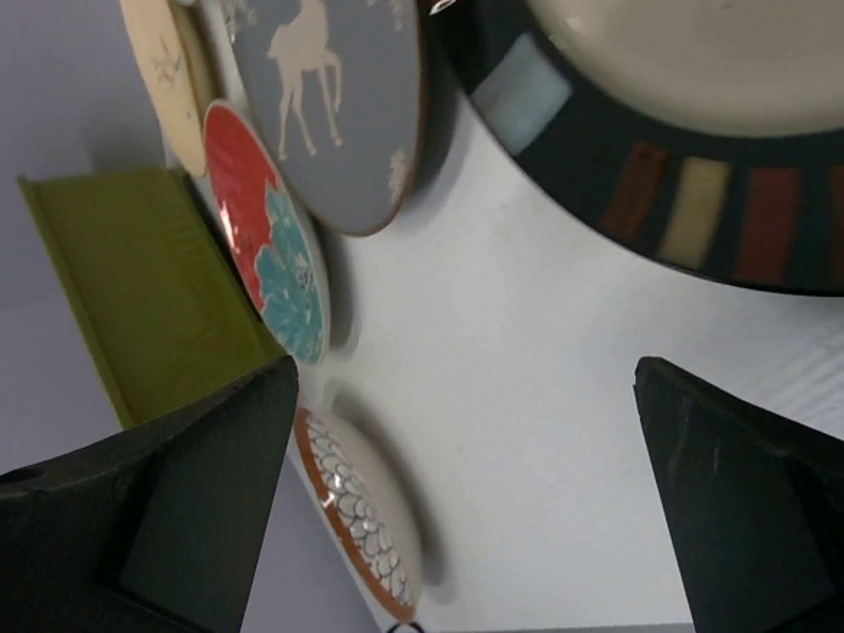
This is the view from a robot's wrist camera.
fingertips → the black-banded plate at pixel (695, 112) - 8.9 cm.
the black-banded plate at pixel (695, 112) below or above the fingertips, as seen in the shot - Above.
